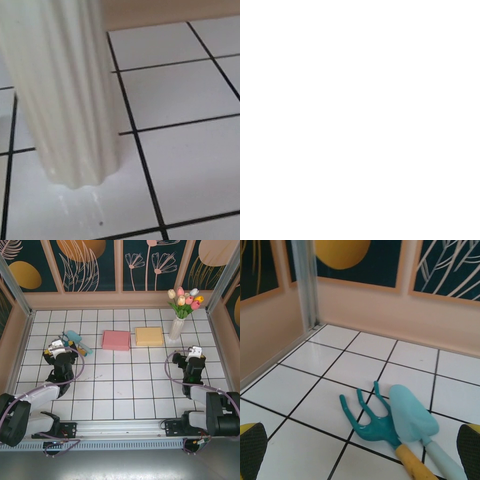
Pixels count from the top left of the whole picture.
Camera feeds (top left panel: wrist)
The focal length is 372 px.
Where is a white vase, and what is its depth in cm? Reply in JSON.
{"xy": [52, 65], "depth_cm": 19.1}
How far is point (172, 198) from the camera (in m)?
0.25
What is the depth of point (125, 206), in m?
0.25
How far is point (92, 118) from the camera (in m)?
0.22
